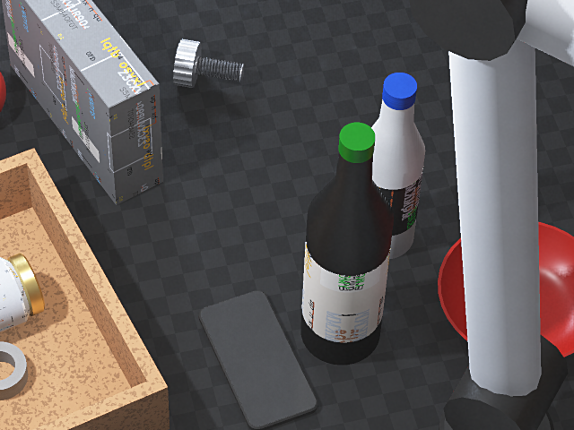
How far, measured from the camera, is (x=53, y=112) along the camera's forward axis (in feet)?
6.620

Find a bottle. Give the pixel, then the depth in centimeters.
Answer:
(399,158), 182.3 centimeters

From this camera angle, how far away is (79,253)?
185.0cm

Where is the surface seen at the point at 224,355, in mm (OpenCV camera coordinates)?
(-59, 132, 1867)

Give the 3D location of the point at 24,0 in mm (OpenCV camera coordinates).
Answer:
(-254, -208, 1926)

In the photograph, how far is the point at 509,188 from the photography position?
149.0cm

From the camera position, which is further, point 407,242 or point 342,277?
point 407,242

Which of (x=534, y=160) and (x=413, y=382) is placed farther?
(x=413, y=382)

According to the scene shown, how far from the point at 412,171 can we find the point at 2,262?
39.1 cm

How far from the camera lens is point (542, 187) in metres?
2.002

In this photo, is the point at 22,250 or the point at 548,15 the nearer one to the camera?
the point at 548,15

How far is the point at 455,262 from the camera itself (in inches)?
75.31

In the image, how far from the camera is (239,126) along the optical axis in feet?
6.685

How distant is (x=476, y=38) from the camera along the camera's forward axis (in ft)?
4.424

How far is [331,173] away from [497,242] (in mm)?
487

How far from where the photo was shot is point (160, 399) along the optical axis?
1.778 m

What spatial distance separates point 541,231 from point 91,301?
17.34 inches

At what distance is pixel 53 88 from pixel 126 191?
12.7 centimetres
